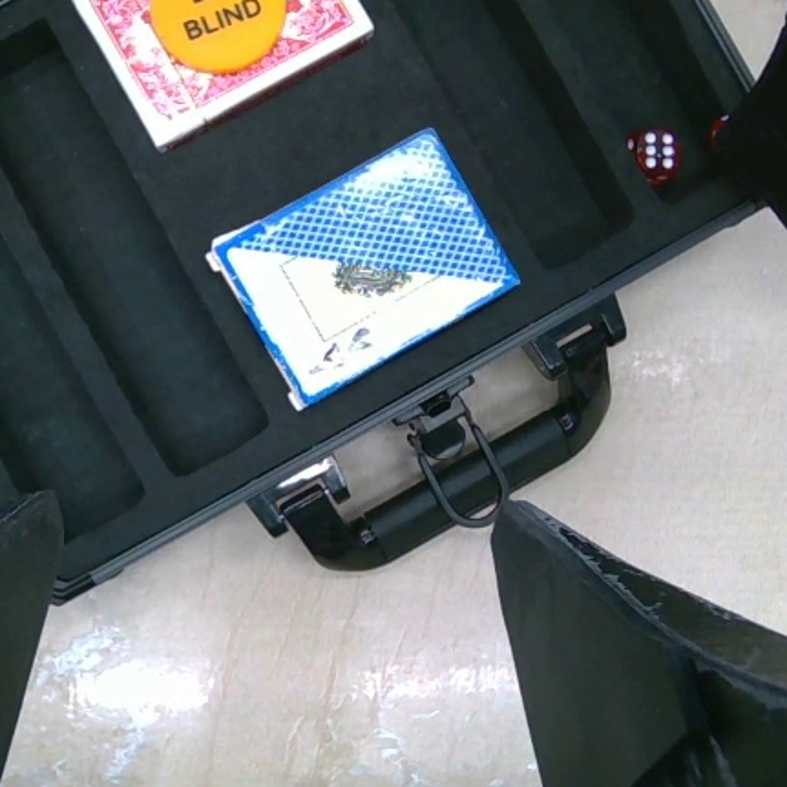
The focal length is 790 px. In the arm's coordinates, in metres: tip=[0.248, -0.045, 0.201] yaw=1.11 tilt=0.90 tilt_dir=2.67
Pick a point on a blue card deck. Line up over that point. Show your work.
Blue card deck: pixel (366, 265)
Spot straight below the gripper: (285, 473)
Gap right in the image ≈ 0.028 m
Gap up in the image ≈ 0.074 m
Image right, in the arm's axes = (cos(yaw), sin(yaw)) = (cos(1.11), sin(1.11)) = (0.445, 0.896)
Image up, in the arm's axes = (-sin(yaw), cos(yaw)) = (-0.896, 0.445)
Move = gap right * image right + gap up * image up = 0.028 * (0.445, 0.896) + 0.074 * (-0.896, 0.445) = (-0.054, 0.058) m
New position = tip + move = (0.248, -0.045) + (-0.054, 0.058) = (0.194, 0.013) m
Distance to move = sqrt((-0.054)^2 + 0.058^2) = 0.079 m
Lined up before the move (within 0.02 m)? 0.079 >= 0.02, so no
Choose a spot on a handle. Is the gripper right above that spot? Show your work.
Handle: pixel (453, 488)
Spot straight below the gripper: (285, 473)
Gap right in the image ≈ 0.068 m
Gap up in the image ≈ -0.008 m
Image right, in the arm's axes = (cos(yaw), sin(yaw)) = (cos(1.11), sin(1.11)) = (0.445, 0.896)
Image up, in the arm's axes = (-sin(yaw), cos(yaw)) = (-0.896, 0.445)
Move = gap right * image right + gap up * image up = 0.068 * (0.445, 0.896) + (-0.008) * (-0.896, 0.445) = (0.037, 0.057) m
New position = tip + move = (0.248, -0.045) + (0.037, 0.057) = (0.285, 0.012) m
Distance to move = sqrt(0.037^2 + 0.057^2) = 0.068 m
Lined up (within 0.02 m)? 0.068 >= 0.02, so no
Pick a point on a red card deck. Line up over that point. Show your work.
Red card deck: pixel (298, 13)
Spot straight below the gripper: (285, 473)
Gap right in the image ≈ 0.003 m
Gap up in the image ≈ 0.167 m
Image right, in the arm's axes = (cos(yaw), sin(yaw)) = (cos(1.11), sin(1.11)) = (0.445, 0.896)
Image up, in the arm's axes = (-sin(yaw), cos(yaw)) = (-0.896, 0.445)
Move = gap right * image right + gap up * image up = 0.003 * (0.445, 0.896) + 0.167 * (-0.896, 0.445) = (-0.148, 0.077) m
New position = tip + move = (0.248, -0.045) + (-0.148, 0.077) = (0.100, 0.032) m
Distance to move = sqrt((-0.148)^2 + 0.077^2) = 0.167 m
Lined up before the move (within 0.02 m)? 0.167 >= 0.02, so no
